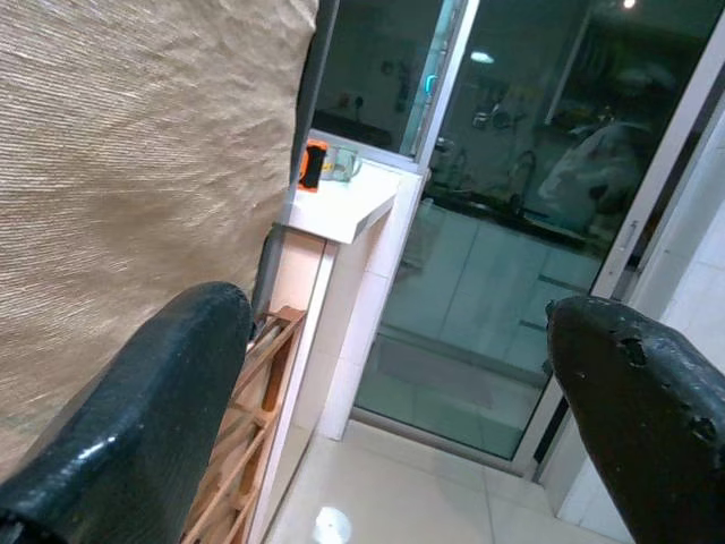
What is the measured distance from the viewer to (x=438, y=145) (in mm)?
1129

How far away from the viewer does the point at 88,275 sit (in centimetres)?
22.7

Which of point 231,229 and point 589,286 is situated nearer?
point 231,229

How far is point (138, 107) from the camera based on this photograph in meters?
0.224

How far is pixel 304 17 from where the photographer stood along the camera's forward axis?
38.8 centimetres

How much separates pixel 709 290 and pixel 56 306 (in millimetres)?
1199

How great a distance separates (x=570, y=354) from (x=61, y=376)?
0.241 m

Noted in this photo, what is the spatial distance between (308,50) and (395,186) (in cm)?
65.0

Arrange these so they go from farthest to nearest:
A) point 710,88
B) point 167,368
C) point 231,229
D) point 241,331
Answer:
point 710,88 → point 231,229 → point 241,331 → point 167,368

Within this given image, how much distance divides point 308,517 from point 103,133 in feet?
3.296

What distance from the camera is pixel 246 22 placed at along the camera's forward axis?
0.295 metres

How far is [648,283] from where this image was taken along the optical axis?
109.5cm

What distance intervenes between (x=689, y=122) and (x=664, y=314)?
44.2cm

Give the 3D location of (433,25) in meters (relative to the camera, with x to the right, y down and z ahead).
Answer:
(0.160, -0.555, 1.044)

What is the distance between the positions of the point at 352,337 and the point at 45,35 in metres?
1.007

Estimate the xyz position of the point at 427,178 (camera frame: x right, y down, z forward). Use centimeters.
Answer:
(16.2, -22.4, 115.7)

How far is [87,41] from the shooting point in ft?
0.617

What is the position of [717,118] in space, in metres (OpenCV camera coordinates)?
(0.793, -0.333, 1.019)

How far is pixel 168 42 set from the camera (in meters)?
0.231

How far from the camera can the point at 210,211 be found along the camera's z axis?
0.320 metres

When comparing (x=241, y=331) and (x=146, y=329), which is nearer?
(x=146, y=329)

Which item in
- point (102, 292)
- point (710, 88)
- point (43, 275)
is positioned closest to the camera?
point (43, 275)

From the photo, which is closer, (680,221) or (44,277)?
(44,277)
